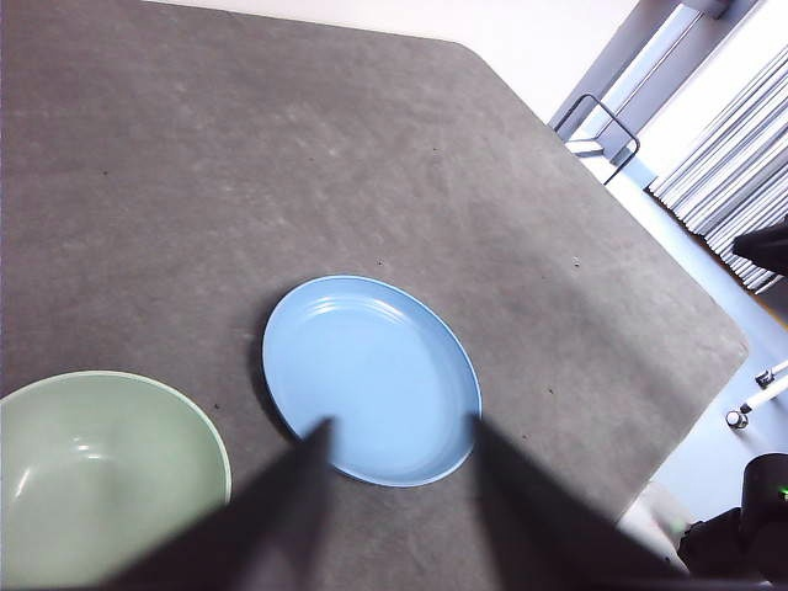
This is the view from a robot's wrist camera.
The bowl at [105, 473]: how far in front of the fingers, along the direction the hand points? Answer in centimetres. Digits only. 18.0
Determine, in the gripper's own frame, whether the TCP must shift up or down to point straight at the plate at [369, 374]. down
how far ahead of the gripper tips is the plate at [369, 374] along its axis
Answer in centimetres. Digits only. 31.9
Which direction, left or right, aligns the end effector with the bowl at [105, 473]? left
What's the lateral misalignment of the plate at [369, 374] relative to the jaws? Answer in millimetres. left by 30
